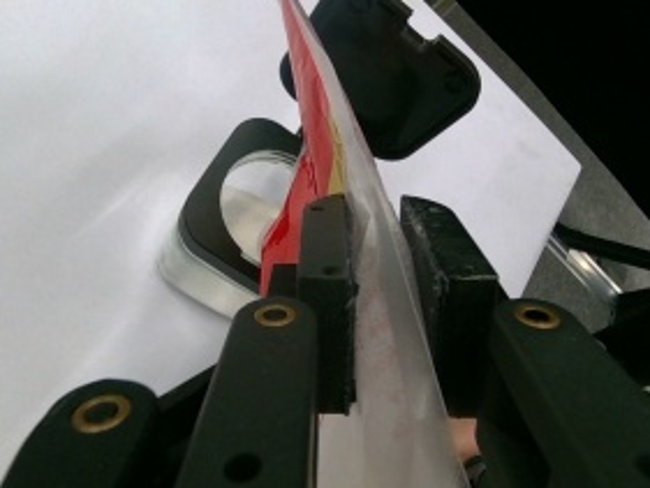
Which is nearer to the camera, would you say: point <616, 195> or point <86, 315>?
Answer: point <86, 315>
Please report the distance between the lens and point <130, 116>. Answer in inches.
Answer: 11.5 in
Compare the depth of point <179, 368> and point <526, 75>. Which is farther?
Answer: point <526, 75>
